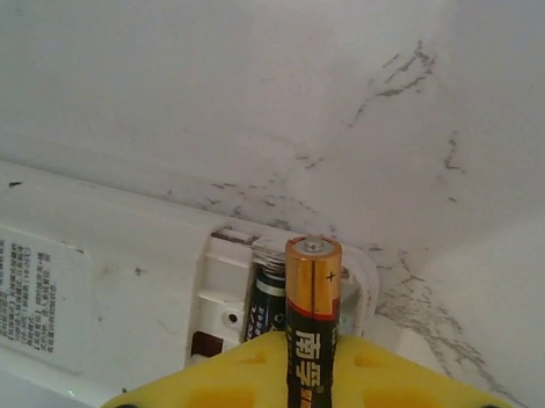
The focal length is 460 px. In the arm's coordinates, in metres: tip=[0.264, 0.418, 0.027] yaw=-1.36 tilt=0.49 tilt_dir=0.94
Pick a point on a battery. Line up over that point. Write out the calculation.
Battery: pixel (312, 256)
Where the gripper would land: (311, 360)
Gap right in the picture: about 0.004 m
Gap up in the picture: about 0.025 m
Picture right, in the arm's axes = (cos(yaw), sin(yaw)) = (cos(-1.36), sin(-1.36)) = (0.209, -0.978)
Picture up, in the arm's axes = (-sin(yaw), cos(yaw)) = (0.978, 0.209)
Move = gap right * picture right + gap up * picture up = 0.004 * (0.209, -0.978) + 0.025 * (0.978, 0.209) = (0.025, 0.001) m
New position = tip + move = (0.264, 0.418) + (0.025, 0.001) = (0.289, 0.419) m
Length of the move = sqrt(0.025^2 + 0.001^2) = 0.025 m
Already lined up (within 0.02 m)? 0.025 >= 0.02, so no
